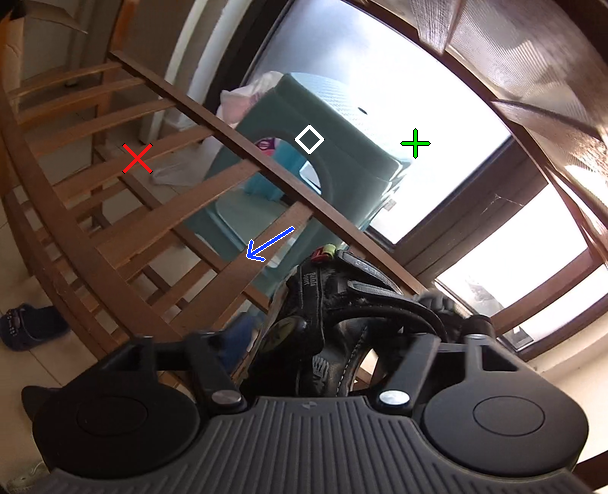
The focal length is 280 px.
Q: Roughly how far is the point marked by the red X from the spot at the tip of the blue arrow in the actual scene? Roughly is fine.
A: 145 mm
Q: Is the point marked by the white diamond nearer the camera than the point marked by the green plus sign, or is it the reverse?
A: the point marked by the white diamond
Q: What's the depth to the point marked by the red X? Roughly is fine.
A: 224 mm
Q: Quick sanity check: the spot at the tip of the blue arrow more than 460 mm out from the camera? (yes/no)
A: no
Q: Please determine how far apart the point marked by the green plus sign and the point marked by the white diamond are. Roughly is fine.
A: 504 mm
